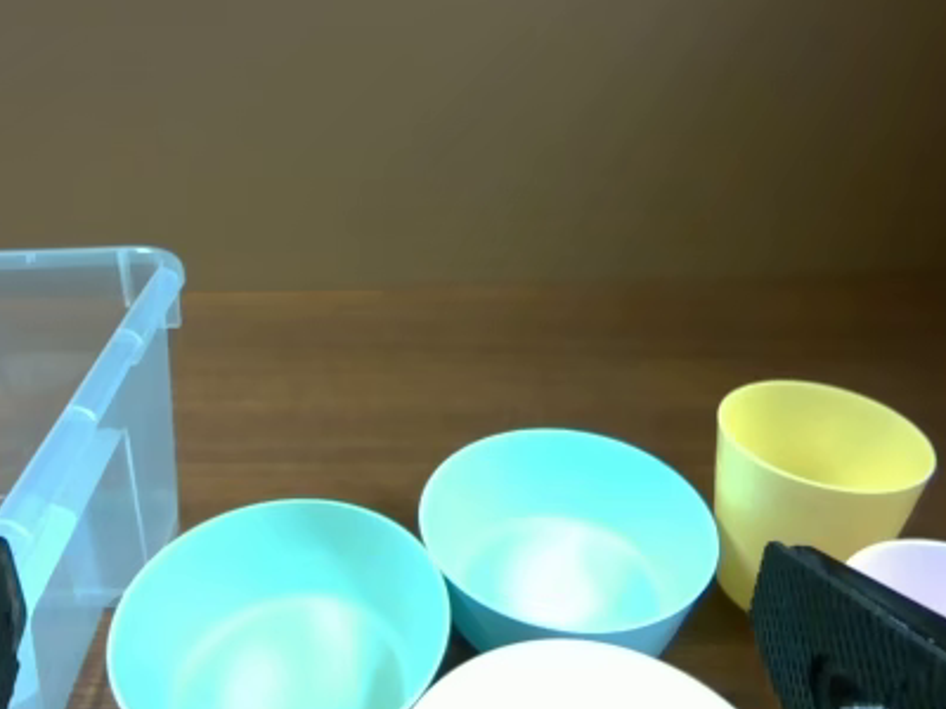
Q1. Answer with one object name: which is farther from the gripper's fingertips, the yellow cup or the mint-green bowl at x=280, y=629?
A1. the yellow cup

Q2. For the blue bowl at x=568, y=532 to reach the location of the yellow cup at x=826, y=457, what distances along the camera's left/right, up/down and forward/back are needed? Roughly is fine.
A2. right 4 inches, then up 2 inches, then back 1 inch

